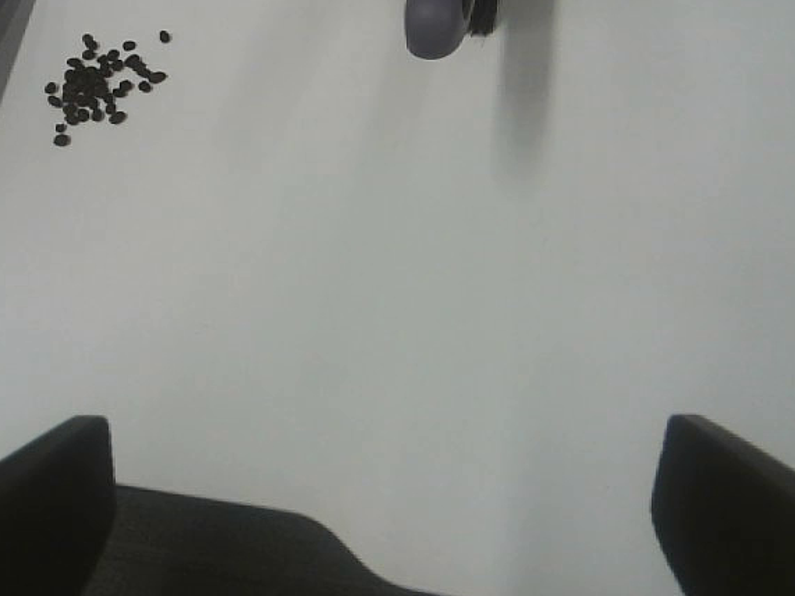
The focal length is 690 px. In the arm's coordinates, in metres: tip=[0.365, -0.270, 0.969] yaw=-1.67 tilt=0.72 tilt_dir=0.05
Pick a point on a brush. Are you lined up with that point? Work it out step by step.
Brush: pixel (450, 7)
Spot straight below the gripper: (437, 508)
Offset right in the image ≈ 0.016 m
Offset up in the image ≈ 0.202 m
Image right, in the arm's axes = (cos(yaw), sin(yaw)) = (cos(-1.67), sin(-1.67)) = (-0.099, -0.995)
Image up, in the arm's axes = (-sin(yaw), cos(yaw)) = (0.995, -0.099)
Move = offset right × image right + offset up × image up = 0.016 × (-0.099, -0.995) + 0.202 × (0.995, -0.099) = (0.199, -0.036) m
New position = tip + move = (0.365, -0.270) + (0.199, -0.036) = (0.564, -0.306) m
Length of the move = √(0.199² + (-0.036)²) = 0.202 m
Lined up (within 0.02 m)? 0.202 ≥ 0.02, so no
